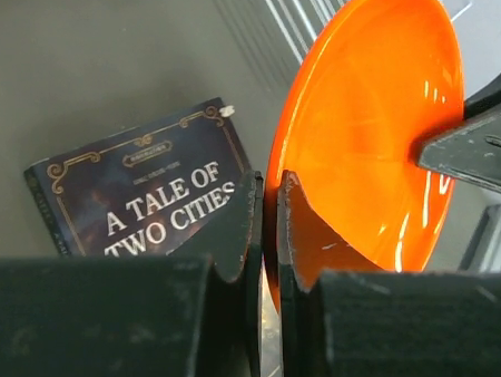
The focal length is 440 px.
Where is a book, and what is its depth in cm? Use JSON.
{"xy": [131, 193], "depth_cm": 28.1}
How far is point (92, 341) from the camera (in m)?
0.031
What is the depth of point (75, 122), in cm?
29.2
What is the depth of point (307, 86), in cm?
13.0
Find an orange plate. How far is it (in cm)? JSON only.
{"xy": [376, 87], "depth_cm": 19.0}
